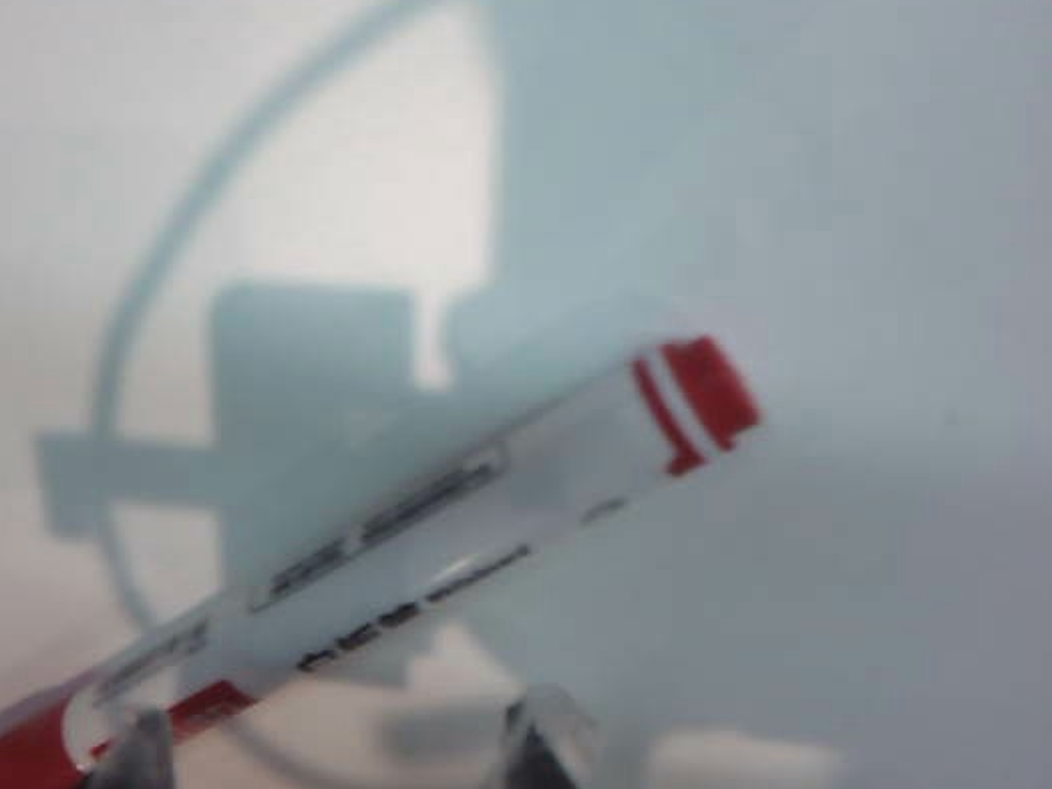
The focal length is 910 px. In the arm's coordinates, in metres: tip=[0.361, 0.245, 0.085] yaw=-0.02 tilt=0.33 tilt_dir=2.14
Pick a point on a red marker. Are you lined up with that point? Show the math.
Red marker: at (342, 586)
Spot straight below the gripper: (398, 585)
Gap right in the picture: about -0.008 m
Gap up in the picture: about -0.001 m
Picture right, in the arm's axes = (cos(yaw), sin(yaw)) = (cos(-0.02), sin(-0.02)) = (1.000, -0.020)
Picture up, in the arm's axes = (-sin(yaw), cos(yaw)) = (0.020, 1.000)
Move = gap right * picture right + gap up * picture up = -0.008 * (1.000, -0.020) + (-0.001) * (0.020, 1.000) = (-0.008, -0.001) m
Goal = tip + move = (0.361, 0.245) + (-0.008, -0.001) = (0.353, 0.244) m
Length of the move = sqrt((-0.008)^2 + (-0.001)^2) = 0.008 m
Lined up (within 0.02 m)? 0.008 < 0.02, so yes
